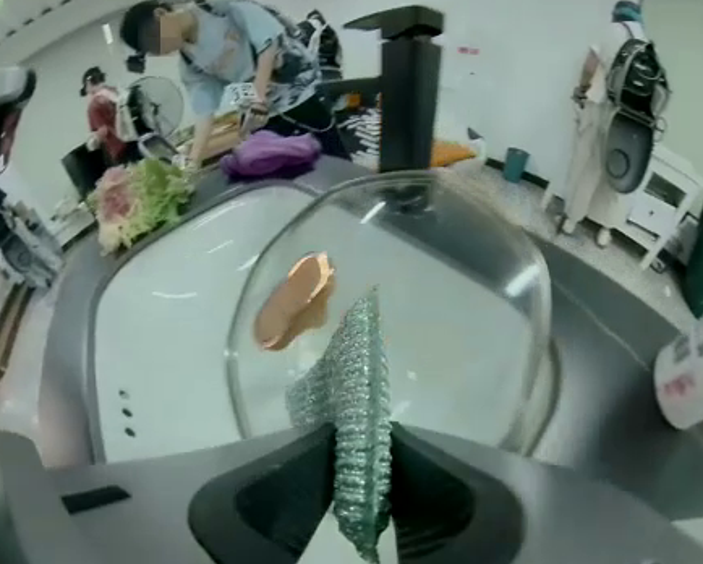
At what distance from the camera does point (227, 190) appear?
0.35 metres

Which is more close to camera, point (509, 148) or point (389, 125)?
Point (389, 125)

Depth check: is point (475, 93) in front of point (540, 227) from the camera's point of view?
No

